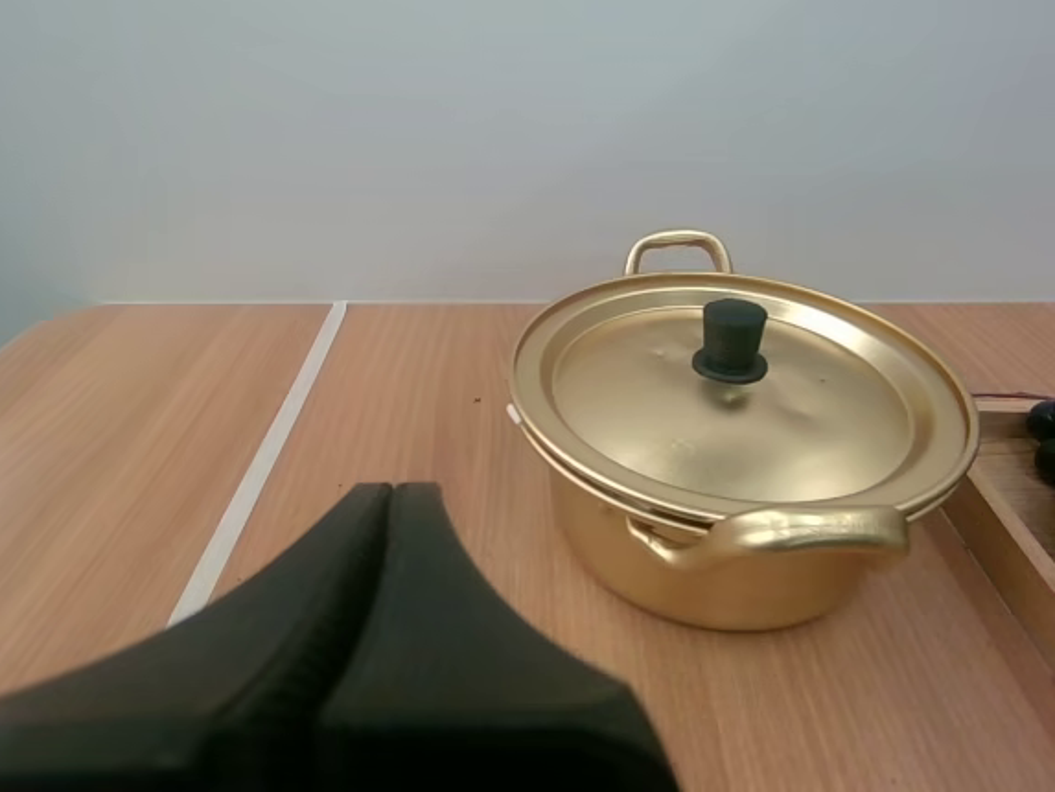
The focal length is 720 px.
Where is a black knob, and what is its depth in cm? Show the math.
Pixel: (730, 358)
Edge pixels: (730, 299), (730, 382)
Span in pixels = 382 - 299 = 83 px
Real span ≈ 3.2 cm
Distance from the camera = focal length × real span / span in pixels = 720 × 3.2 / 83 = 27.8 cm
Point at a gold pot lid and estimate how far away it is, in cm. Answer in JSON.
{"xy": [847, 415], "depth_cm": 25.5}
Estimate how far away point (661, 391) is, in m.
0.27
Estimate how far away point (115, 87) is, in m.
0.44
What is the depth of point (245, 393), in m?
0.41
